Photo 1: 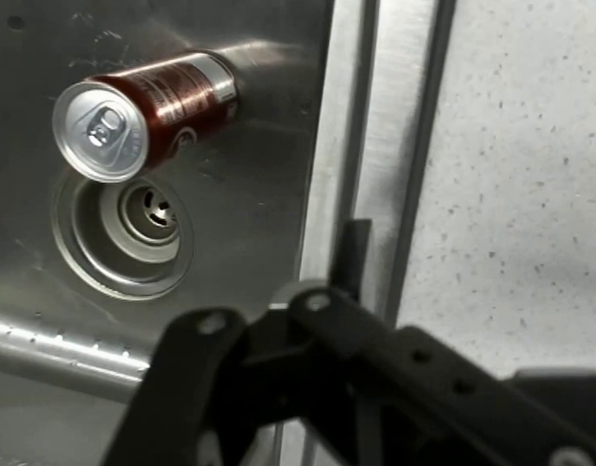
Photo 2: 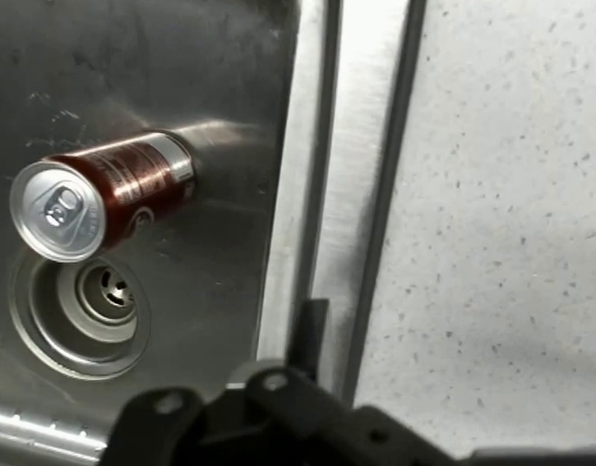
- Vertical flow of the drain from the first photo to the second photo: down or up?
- Down
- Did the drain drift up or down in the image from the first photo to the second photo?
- Down
